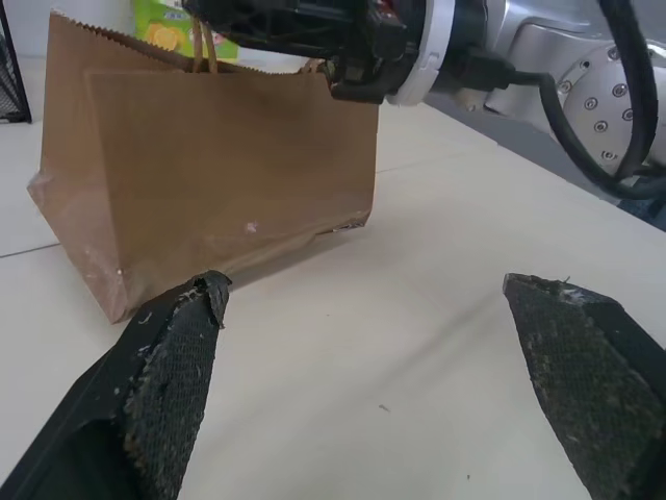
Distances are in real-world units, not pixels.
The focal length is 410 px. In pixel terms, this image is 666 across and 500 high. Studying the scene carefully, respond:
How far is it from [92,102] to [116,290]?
0.092 meters

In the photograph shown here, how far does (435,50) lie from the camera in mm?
169

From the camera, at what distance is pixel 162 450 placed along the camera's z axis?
65 millimetres

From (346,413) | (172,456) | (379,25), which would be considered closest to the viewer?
(172,456)

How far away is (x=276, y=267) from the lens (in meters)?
0.302

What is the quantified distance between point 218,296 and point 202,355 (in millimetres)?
15

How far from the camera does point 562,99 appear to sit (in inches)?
7.73

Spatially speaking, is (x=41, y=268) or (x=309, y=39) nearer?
(x=309, y=39)

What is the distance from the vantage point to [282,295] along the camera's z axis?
281mm

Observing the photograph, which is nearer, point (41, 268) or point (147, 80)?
point (147, 80)

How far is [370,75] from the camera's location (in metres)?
0.176

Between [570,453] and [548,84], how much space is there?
15.8 centimetres

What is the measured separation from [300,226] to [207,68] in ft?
0.380

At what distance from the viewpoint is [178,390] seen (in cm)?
7.2

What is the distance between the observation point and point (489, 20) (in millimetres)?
191

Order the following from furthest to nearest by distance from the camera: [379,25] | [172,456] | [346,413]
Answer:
[346,413]
[379,25]
[172,456]

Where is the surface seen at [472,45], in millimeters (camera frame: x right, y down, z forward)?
(63, -93, 182)

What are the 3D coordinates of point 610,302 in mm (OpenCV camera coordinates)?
(51, 9, 75)

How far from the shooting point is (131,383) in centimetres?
5.9

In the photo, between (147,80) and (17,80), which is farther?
(17,80)

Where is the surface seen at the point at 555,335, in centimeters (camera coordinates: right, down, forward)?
(4.4, 1.6, 8.0)

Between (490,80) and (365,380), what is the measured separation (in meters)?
0.171

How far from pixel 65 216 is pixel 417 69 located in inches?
7.80
